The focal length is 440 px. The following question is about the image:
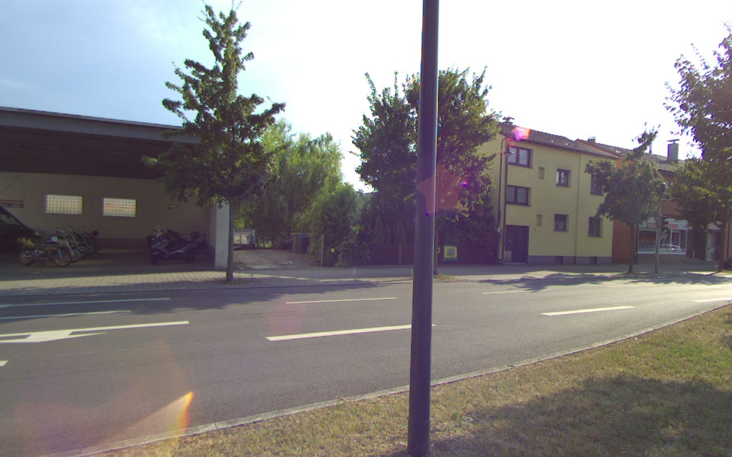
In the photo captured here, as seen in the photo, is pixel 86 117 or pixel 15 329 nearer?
pixel 15 329

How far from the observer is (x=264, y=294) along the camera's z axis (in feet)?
36.3

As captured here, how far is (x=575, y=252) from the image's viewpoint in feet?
93.2

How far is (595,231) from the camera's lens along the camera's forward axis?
29.7m

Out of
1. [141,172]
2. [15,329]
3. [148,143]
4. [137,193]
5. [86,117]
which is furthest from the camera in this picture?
[137,193]

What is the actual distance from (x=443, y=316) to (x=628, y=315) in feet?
12.9

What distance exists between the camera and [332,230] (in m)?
23.7

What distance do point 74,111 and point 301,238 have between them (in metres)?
12.0

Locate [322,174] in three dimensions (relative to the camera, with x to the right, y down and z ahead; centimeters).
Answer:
(-276, -333, 2869)

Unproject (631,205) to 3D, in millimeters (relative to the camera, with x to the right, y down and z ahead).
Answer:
(14399, -1170, 23460)

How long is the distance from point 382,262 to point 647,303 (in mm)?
12336

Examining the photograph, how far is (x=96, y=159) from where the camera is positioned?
1028 inches

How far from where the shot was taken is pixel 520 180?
1020 inches

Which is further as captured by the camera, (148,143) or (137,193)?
(137,193)

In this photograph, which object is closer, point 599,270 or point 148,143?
point 148,143

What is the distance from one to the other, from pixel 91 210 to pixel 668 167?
4051cm

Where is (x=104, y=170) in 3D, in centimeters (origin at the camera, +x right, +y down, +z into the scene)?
(-1691, -357, 2977)

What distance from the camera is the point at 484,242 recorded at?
24.4 meters

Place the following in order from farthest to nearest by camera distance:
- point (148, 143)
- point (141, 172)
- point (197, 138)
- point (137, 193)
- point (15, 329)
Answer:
point (137, 193), point (141, 172), point (148, 143), point (197, 138), point (15, 329)

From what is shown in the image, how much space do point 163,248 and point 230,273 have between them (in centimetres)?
497

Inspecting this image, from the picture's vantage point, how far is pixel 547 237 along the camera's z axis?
89.4ft

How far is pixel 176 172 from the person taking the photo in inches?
546

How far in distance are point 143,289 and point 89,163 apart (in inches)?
706
